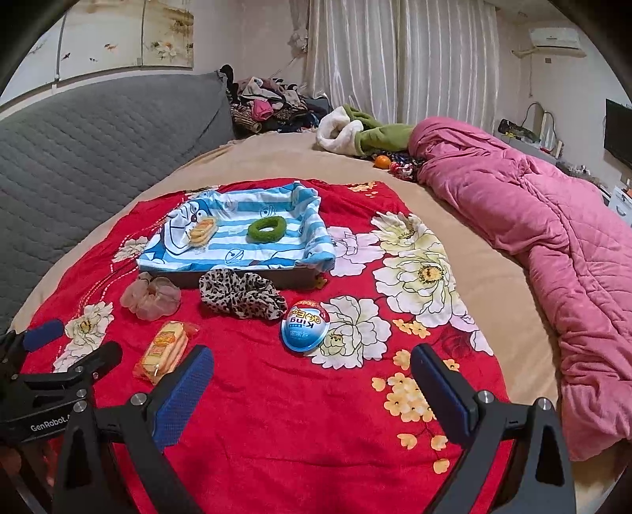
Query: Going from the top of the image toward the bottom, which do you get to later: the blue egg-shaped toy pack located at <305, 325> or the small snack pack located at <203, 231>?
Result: The blue egg-shaped toy pack
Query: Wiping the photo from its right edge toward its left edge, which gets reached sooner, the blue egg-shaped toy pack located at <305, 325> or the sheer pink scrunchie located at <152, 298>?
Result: The blue egg-shaped toy pack
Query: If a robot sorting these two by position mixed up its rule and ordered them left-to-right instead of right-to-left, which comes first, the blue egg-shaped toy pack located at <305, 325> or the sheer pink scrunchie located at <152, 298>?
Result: The sheer pink scrunchie
